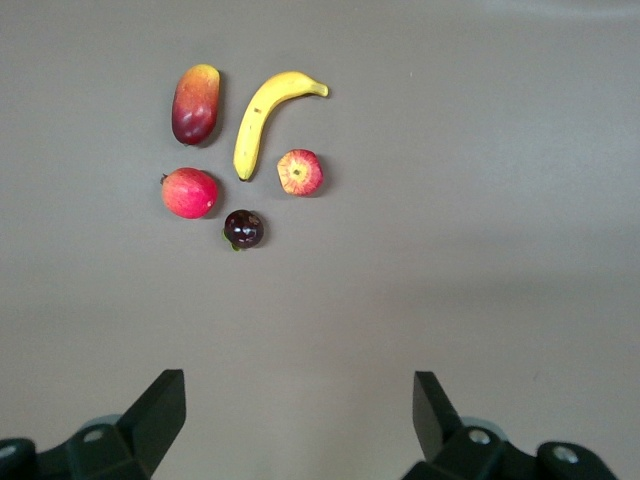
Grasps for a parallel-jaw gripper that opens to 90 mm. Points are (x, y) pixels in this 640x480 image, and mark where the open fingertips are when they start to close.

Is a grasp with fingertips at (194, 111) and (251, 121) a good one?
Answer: No

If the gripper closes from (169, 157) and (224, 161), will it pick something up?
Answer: No

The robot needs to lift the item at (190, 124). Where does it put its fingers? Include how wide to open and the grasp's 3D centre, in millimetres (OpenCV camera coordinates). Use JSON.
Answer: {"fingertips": [[171, 97], [227, 102]], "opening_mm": 89, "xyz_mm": [-190, -221, 590]}

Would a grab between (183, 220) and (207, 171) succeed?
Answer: Yes

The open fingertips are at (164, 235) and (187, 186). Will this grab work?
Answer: No

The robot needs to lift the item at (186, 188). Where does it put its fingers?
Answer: [[191, 163], [191, 222]]

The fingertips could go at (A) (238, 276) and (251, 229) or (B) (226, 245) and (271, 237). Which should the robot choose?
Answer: B

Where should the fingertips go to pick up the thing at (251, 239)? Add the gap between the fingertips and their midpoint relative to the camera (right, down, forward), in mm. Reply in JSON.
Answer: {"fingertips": [[238, 204], [253, 252]], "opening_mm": 80, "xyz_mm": [-122, -25, 611]}

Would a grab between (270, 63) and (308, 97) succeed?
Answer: No

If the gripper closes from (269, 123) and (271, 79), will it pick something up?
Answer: No

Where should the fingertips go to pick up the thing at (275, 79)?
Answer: [[248, 101], [275, 126]]

